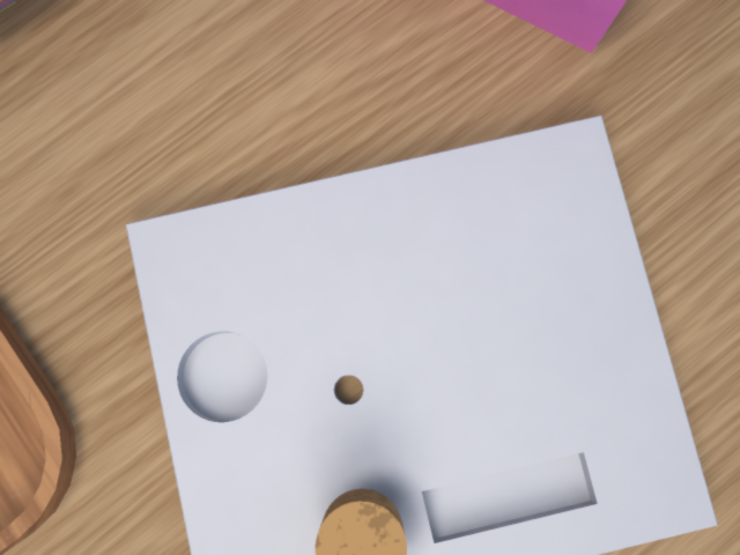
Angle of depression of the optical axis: 82°
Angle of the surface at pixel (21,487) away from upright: 90°
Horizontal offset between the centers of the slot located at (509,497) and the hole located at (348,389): 6.5 cm
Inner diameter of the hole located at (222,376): 3.1 cm
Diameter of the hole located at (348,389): 1.0 cm
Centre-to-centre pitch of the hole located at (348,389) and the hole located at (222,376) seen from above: 4.3 cm
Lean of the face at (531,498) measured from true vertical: 90°
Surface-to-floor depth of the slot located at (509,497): 0.8 cm
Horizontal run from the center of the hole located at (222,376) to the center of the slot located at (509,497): 10.5 cm
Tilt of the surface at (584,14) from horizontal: 90°
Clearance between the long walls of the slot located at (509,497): 1.7 cm
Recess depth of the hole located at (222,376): 0.9 cm
